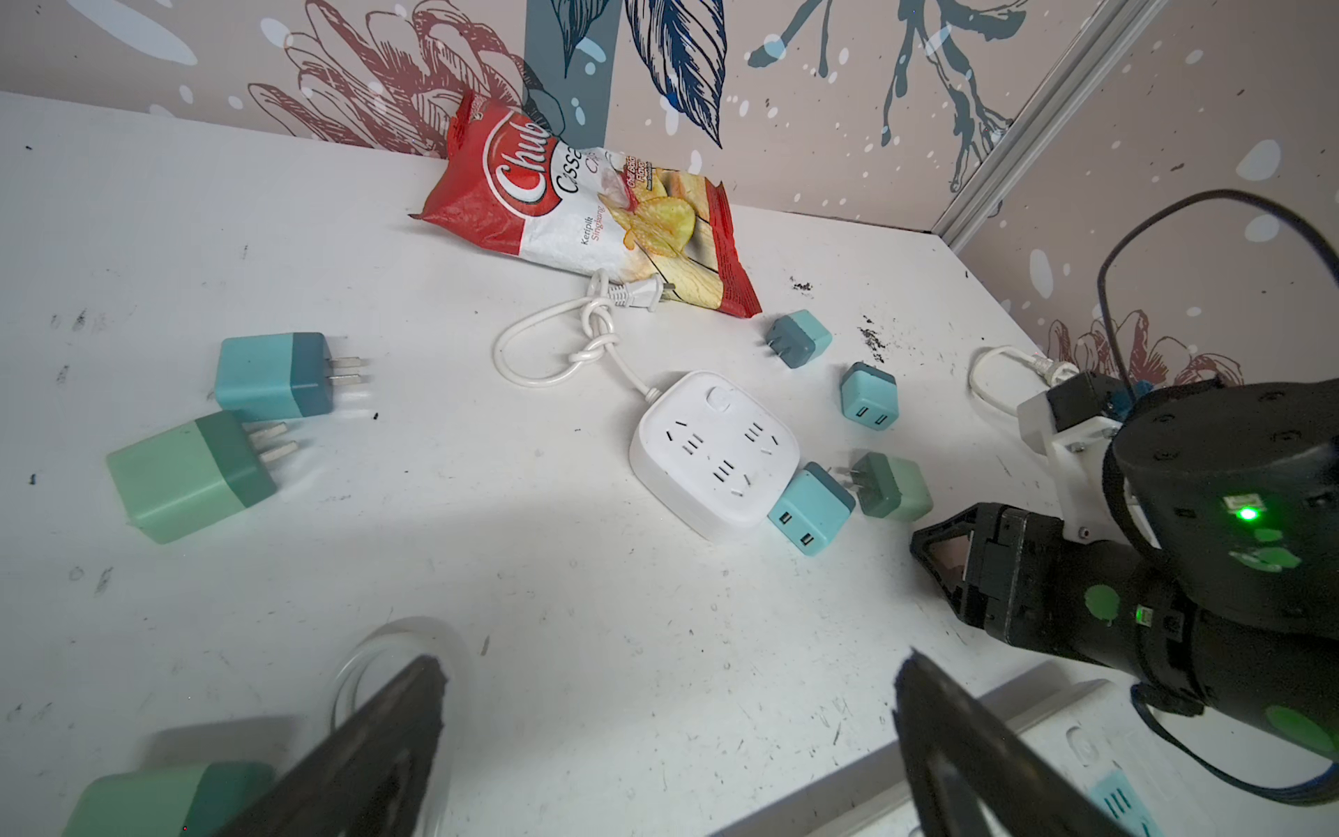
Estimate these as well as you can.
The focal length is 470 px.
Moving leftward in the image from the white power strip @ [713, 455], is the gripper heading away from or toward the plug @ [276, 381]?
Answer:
toward
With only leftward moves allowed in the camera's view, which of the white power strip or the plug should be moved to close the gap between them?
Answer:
the white power strip
